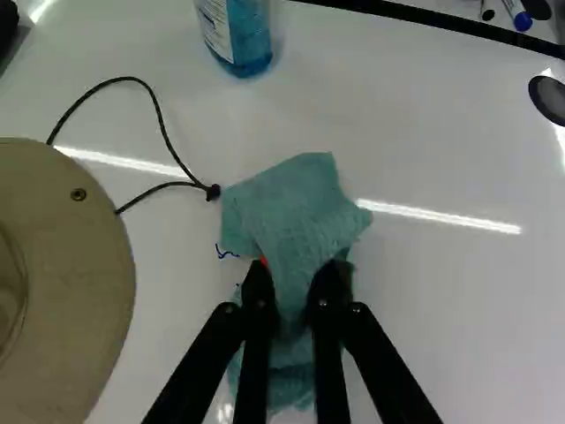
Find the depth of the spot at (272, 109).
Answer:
24.9 centimetres.
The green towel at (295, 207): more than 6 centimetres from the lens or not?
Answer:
Yep.
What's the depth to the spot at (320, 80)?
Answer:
26.4 centimetres.
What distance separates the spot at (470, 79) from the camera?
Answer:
28.2 centimetres.
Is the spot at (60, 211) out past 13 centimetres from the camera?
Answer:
Yep.
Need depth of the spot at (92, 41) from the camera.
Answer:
25.7 centimetres.
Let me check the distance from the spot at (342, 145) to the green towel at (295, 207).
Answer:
13.9 centimetres.
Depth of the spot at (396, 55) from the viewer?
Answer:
28.4 centimetres.
